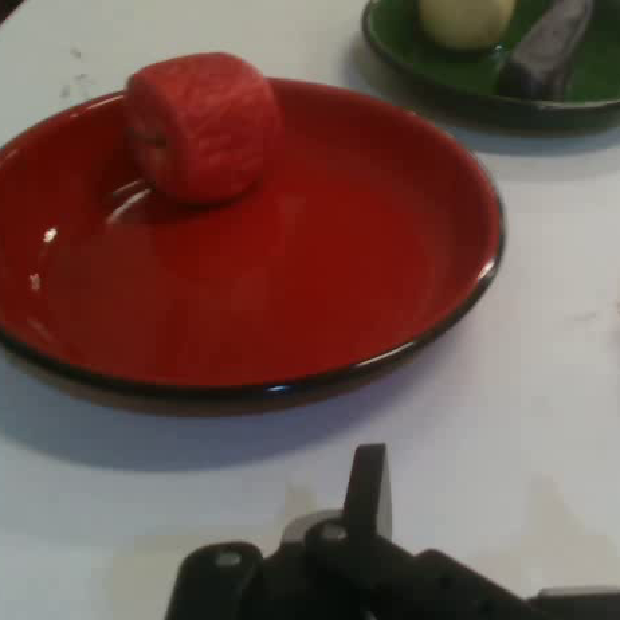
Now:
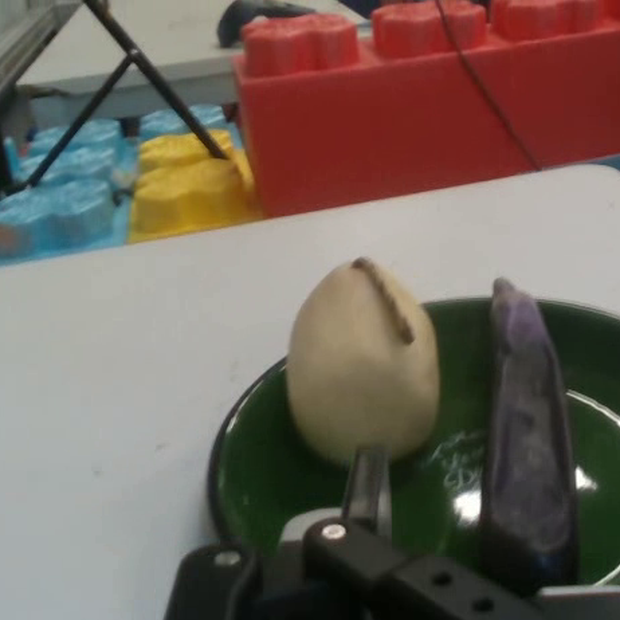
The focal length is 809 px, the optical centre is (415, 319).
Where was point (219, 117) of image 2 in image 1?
out of view
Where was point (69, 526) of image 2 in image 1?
[266, 21]
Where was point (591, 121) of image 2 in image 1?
out of view
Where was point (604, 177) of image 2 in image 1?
out of view
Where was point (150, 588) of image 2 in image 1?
[308, 56]
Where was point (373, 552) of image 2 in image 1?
on the gripper
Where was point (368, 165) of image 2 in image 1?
out of view
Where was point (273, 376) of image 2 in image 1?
out of view
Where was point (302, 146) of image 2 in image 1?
out of view
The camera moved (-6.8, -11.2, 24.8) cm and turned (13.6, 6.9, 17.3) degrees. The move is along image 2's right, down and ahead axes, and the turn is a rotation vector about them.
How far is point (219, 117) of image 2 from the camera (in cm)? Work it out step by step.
Same point in image 1: out of view, so can't triangulate
Estimated depth: about 113.3 cm
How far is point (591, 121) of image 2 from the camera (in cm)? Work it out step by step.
Same point in image 1: out of view, so can't triangulate
Estimated depth: about 95.8 cm
